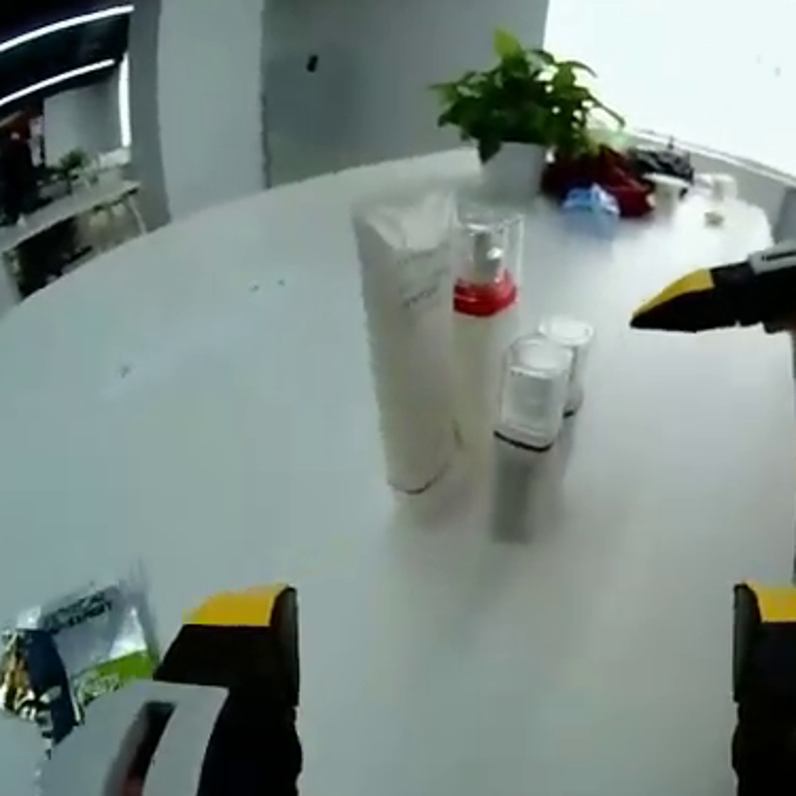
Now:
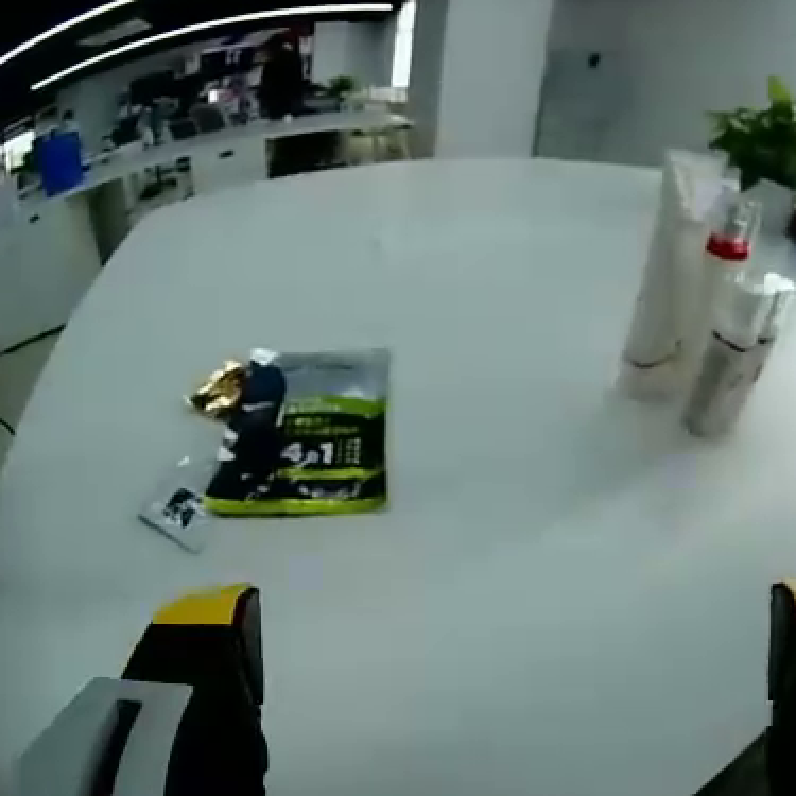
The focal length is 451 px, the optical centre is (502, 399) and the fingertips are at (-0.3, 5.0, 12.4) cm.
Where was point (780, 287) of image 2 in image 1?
[574, 345]
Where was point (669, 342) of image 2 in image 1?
[442, 448]
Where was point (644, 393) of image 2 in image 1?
[433, 512]
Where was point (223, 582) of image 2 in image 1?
out of view
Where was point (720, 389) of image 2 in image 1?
[529, 492]
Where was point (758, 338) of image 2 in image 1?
[563, 416]
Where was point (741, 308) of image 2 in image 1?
[529, 396]
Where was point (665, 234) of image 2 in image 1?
[389, 329]
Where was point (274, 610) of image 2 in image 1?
out of view
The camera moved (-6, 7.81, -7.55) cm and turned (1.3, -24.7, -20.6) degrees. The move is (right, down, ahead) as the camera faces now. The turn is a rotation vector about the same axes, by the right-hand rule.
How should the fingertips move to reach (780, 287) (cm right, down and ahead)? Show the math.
Match in image 1: (574, 345)
Lens distortion: too large to triangulate
Estimated depth: about 24.9 cm
Right of the camera: about 18.3 cm
Down from the camera: about -7.4 cm
Offset = (right, down, depth) - fingertips = (18.3, -7.4, 24.9) - (-0.3, 5.0, 12.4) = (18.6, -12.4, 12.5) cm
Between the fingers? no
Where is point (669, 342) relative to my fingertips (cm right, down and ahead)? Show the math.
Match in image 1: (442, 448)
Lens distortion: small
Without the rotation = (442, 448) rotated by (-1.3, 24.7, 20.6) degrees = (620, 471)
Disparity in y = 471 - 342 = 129 px
Pixels from centre = 471 - 399 = 72 px
Depth = (focal length * move down - pixels from centre * move ahead) / disparity = (451 * 7.81 - 72 * (-7.55)) / 129 = (3522.31 - (-543.6)) / 129 = 4065.91 / 129 = 31.5 cm
Right of the camera: about 12.4 cm
Down from the camera: about -4.2 cm
Offset = (right, down, depth) - fingertips = (12.4, -4.2, 31.5) - (-0.3, 5.0, 12.4) = (12.7, -9.2, 19.1) cm
Between the fingers? no
